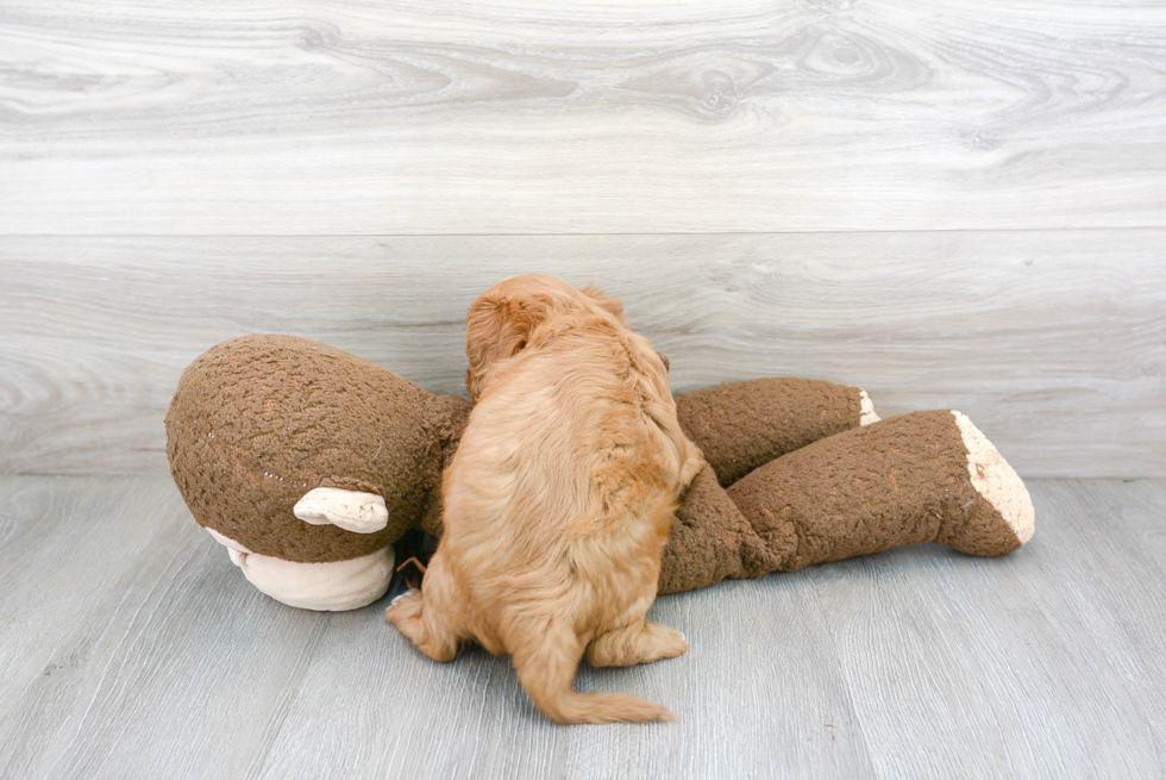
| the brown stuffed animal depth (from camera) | 619 millimetres |
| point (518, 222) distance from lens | 722 millimetres |
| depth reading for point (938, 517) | 682 millimetres |
